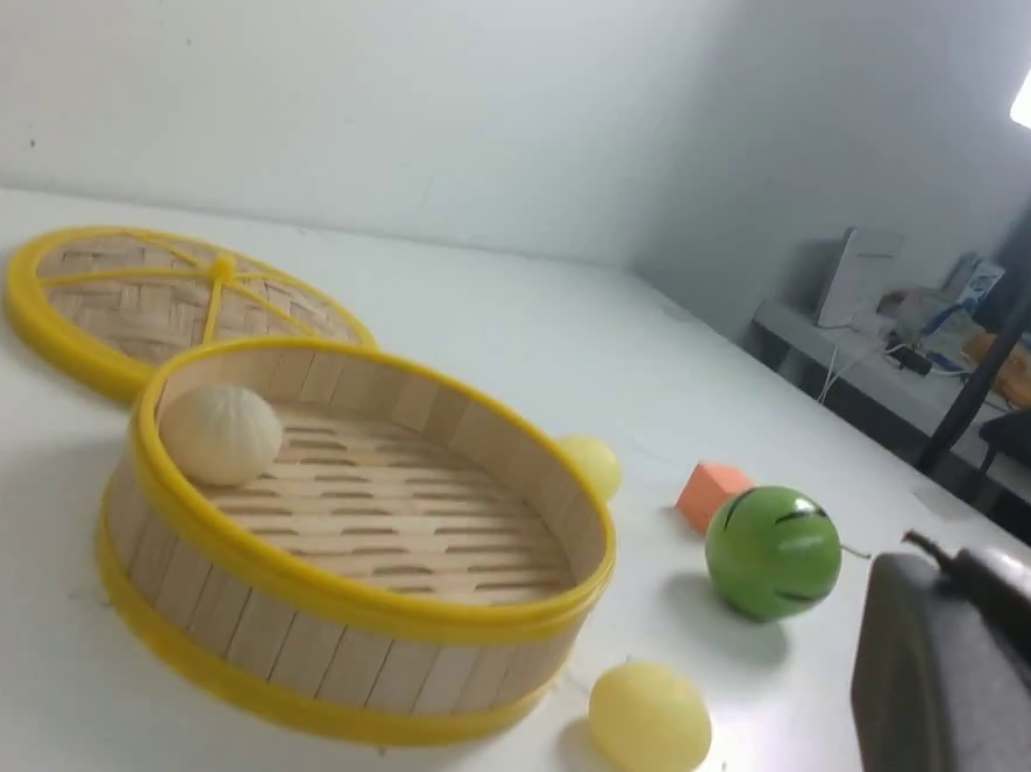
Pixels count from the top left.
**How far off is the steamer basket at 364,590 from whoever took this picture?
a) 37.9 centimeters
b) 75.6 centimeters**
a

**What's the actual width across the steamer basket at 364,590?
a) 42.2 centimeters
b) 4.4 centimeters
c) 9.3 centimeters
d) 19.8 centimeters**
d

